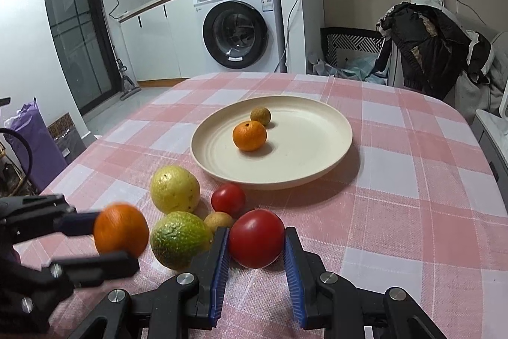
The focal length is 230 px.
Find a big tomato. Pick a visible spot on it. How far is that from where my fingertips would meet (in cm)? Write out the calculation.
Where the fingertips would meet: pixel (258, 243), depth ≈ 12.9 cm
Big tomato: pixel (257, 237), depth ≈ 10.6 cm
Forward = object depth - fingertip depth = 10.6 - 12.9 = -2.3 cm
Right of the fingertips ≈ 0.0 cm
Down from the fingertips ≈ -0.9 cm
Straight-line distance = √(forward² + right² + down²) = √((-2.3)² + 0.0² + (-0.9)²) = 2.5 cm
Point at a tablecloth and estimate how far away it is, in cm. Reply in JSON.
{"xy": [413, 219], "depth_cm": 17.8}
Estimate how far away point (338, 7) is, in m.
1.243
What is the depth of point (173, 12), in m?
1.375
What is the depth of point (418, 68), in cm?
66.9
